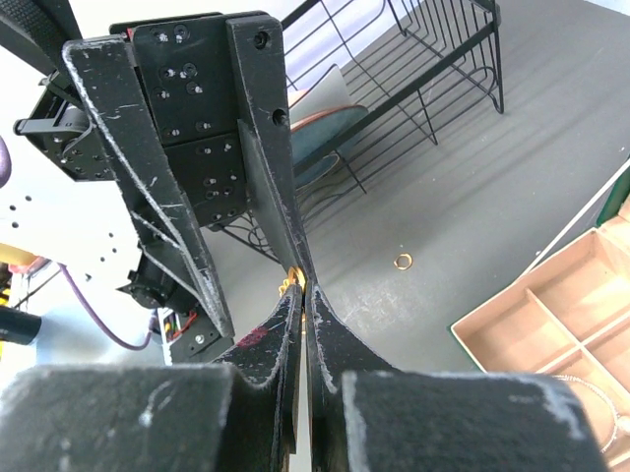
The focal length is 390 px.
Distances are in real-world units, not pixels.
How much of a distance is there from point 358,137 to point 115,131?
0.47 m

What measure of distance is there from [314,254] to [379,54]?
39.9 centimetres

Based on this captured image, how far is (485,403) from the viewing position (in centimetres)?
3.2

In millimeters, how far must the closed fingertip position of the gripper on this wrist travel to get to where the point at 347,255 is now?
406

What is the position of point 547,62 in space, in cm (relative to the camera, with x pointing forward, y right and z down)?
(53.0, 32.4, -24.6)

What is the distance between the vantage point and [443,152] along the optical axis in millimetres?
549

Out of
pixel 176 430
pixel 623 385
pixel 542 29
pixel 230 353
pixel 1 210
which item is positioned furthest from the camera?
pixel 542 29

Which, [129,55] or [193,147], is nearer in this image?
[129,55]

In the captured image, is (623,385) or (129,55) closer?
(129,55)

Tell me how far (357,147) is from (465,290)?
298mm

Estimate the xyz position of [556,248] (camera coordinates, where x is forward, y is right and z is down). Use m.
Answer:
(0.421, 0.266, 0.010)

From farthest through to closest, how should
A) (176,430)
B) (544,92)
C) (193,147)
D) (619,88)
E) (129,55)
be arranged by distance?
1. (544,92)
2. (619,88)
3. (193,147)
4. (129,55)
5. (176,430)

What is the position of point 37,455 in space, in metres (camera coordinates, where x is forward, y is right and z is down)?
(0.029, -0.021, 0.017)

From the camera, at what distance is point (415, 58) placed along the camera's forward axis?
648 mm

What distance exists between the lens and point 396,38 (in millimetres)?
699

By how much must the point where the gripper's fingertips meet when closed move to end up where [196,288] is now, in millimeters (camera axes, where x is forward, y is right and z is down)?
(24, -50, 2)

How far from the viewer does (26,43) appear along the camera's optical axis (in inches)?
8.31

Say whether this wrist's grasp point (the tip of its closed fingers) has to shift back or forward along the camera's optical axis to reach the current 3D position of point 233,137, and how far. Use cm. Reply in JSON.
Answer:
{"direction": "forward", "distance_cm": 4.0}

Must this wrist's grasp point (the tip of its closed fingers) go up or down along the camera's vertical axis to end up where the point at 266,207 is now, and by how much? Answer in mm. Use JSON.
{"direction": "up", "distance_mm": 35}

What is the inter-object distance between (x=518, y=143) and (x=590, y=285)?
207mm

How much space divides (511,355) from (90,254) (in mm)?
505

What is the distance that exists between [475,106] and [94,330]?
0.80 meters

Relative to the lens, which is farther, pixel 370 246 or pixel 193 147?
pixel 370 246

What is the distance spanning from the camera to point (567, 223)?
0.43m

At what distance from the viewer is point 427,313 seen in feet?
1.51

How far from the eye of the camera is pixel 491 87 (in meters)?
0.55

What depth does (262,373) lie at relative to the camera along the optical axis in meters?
0.07
